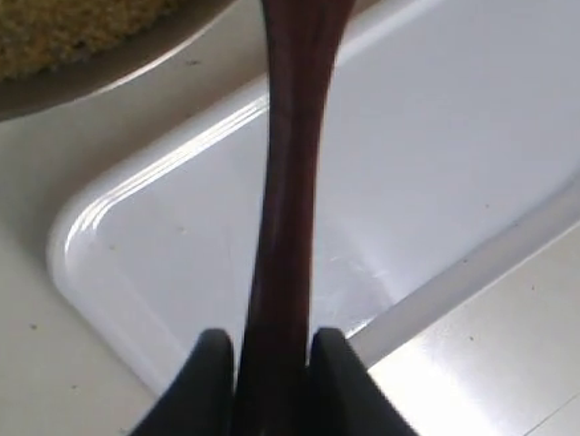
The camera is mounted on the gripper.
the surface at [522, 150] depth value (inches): 13
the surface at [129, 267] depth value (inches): 9
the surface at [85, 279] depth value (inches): 9
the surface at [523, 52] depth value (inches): 11
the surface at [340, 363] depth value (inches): 4
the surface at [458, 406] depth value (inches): 18
